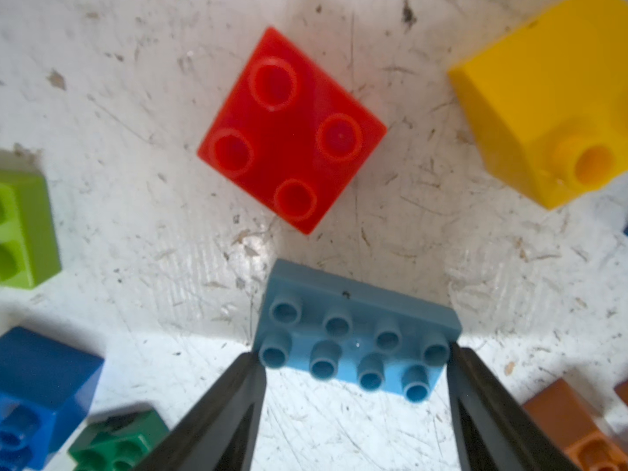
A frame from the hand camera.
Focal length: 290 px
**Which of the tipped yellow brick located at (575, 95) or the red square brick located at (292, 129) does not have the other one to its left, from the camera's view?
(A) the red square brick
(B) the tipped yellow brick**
A

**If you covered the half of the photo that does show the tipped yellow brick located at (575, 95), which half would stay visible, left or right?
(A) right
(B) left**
B

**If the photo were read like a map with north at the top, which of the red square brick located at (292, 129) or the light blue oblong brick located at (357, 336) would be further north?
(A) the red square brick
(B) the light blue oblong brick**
A

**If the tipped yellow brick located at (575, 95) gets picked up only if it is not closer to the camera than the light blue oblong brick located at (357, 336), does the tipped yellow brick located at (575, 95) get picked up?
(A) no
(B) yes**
A

